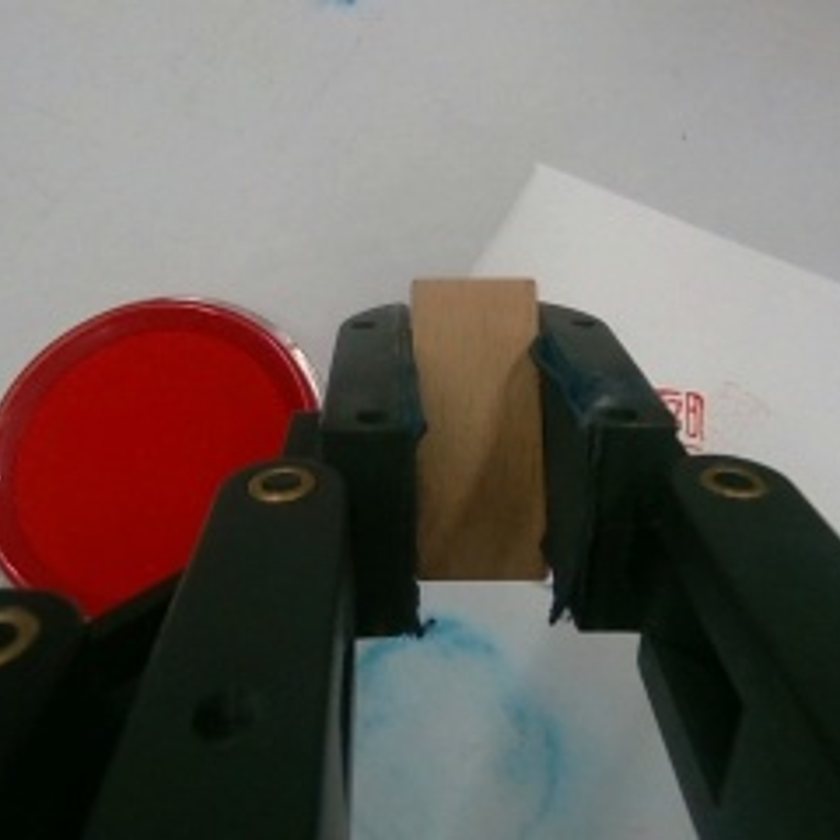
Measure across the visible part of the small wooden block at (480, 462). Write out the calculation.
Physical size ≈ 3.9 cm
Edges: (477, 280), (482, 578)
Size in pixels = √((482 - 477)² + (578 - 280)²) = 298 px
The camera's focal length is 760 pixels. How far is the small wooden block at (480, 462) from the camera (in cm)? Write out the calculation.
Depth = focal length · physical size / size in pixels = 760 · 3.9 / 298 = 9.9 cm
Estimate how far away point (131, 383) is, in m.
0.172
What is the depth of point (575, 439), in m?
0.086
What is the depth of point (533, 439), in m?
0.100
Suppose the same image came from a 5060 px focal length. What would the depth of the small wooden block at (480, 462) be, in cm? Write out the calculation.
Depth = focal length · physical size / size in pixels = 5060 · 3.9 / 298 = 66.2 cm
